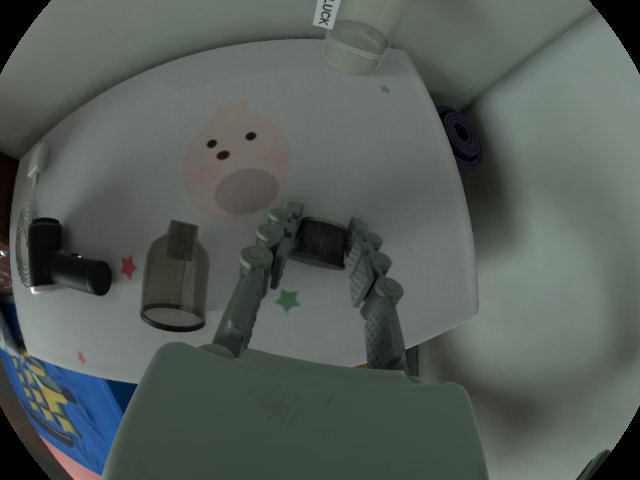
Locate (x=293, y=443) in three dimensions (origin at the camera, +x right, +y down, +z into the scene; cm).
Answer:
(-0.5, 3.5, 2.6)

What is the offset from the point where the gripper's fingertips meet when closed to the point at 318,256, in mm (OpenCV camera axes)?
(-3, 14, -12)

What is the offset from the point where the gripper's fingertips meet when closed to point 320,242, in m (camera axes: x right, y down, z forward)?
(-0.002, 0.005, -0.005)

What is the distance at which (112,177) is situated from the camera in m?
0.158

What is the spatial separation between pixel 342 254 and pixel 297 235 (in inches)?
1.36

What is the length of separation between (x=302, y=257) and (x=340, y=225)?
1.39 inches

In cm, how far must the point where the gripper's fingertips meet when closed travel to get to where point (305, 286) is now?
6.0

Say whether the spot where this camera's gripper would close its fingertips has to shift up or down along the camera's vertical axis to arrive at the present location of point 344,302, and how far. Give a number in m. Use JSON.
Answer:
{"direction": "down", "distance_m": 0.061}

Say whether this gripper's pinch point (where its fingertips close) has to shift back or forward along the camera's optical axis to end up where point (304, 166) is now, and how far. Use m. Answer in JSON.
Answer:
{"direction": "forward", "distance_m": 0.045}

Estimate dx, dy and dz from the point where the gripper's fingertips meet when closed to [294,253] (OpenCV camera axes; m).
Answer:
(-0.019, 0.013, -0.007)

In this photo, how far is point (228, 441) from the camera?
23mm

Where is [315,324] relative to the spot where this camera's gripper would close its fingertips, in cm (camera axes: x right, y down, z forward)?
(-0.7, 8.0, 3.6)

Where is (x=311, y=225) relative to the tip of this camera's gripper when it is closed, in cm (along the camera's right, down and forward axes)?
(-0.8, -0.6, 0.0)

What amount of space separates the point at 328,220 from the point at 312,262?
0.032 metres

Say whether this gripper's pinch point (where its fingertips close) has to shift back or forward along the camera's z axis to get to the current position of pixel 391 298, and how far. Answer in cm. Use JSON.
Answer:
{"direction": "back", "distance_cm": 5.8}

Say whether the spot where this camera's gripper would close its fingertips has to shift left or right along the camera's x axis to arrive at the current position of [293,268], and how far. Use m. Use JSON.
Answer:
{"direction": "left", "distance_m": 0.025}

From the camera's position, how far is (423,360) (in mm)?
822

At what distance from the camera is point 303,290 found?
0.187 metres

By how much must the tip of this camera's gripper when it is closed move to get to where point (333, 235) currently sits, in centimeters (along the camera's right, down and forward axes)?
(0.7, 0.1, -0.4)

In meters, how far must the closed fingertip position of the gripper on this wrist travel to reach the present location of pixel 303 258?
0.022
